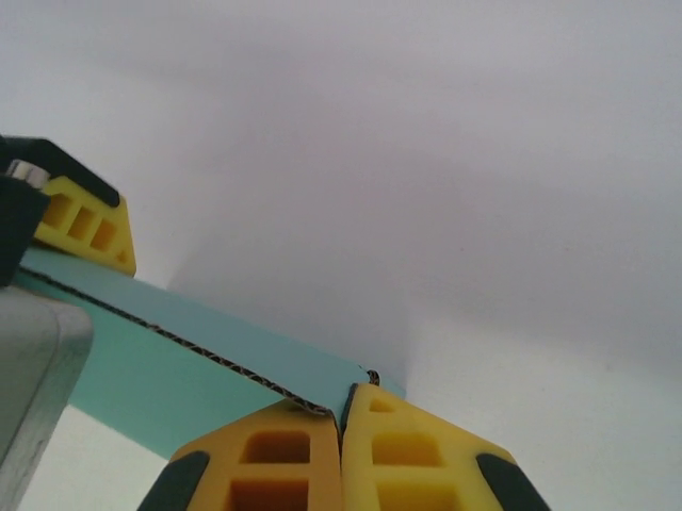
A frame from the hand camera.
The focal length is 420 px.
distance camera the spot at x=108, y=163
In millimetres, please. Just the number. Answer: 281
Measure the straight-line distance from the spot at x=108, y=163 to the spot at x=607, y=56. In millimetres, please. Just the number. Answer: 308
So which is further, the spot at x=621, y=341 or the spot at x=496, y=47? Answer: spot at x=496, y=47
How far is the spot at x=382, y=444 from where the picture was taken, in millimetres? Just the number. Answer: 72
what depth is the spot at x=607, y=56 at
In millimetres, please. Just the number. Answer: 215
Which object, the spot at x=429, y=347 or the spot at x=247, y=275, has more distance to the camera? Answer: spot at x=247, y=275
